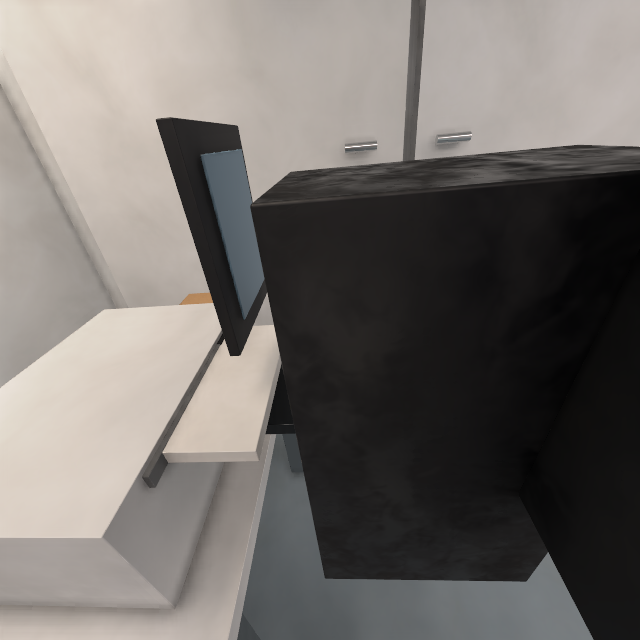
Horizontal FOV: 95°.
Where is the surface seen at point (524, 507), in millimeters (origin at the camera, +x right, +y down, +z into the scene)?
(196, 180, 282)

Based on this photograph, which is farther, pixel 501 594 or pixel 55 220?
pixel 55 220

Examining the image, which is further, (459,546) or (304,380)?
(459,546)

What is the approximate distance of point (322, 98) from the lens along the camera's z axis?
3.844 feet

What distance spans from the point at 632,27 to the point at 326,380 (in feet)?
5.71

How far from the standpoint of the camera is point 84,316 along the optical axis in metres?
1.66

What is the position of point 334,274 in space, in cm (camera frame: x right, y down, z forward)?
(0.8, -2.5, 16.2)

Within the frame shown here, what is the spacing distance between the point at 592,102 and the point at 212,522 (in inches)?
74.08

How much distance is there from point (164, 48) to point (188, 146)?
117.1cm

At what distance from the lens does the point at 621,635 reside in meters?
0.17

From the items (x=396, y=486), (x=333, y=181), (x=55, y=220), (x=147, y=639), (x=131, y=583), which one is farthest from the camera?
(x=55, y=220)

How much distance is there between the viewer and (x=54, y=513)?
0.38 m

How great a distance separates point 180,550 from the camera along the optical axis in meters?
0.51

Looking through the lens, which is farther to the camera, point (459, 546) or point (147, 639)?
point (147, 639)

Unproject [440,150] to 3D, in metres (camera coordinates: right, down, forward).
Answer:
(0.513, -0.722, 1.250)

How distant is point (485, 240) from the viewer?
14.9 centimetres

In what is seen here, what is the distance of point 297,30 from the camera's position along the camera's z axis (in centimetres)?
107.0

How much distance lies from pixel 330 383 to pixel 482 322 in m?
0.10

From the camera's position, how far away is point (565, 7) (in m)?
1.01

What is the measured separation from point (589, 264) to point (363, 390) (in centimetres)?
14.6

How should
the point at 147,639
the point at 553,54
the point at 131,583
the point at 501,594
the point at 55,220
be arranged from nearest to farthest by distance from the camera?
the point at 131,583, the point at 147,639, the point at 501,594, the point at 553,54, the point at 55,220

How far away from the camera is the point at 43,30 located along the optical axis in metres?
1.10

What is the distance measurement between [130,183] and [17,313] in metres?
0.77
